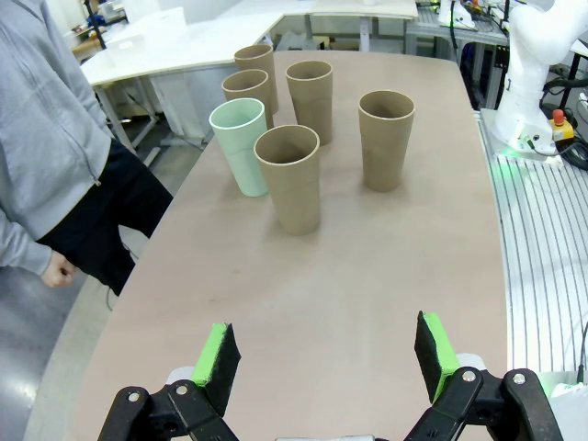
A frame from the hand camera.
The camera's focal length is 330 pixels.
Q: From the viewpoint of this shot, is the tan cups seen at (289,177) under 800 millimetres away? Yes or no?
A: yes
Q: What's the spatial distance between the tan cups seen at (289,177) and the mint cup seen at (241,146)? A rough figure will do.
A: about 125 millimetres
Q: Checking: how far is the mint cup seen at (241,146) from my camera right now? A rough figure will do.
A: about 500 millimetres
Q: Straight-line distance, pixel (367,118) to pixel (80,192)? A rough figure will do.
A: about 635 millimetres
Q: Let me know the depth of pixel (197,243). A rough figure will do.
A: about 553 millimetres
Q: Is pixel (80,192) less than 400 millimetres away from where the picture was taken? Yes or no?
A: no
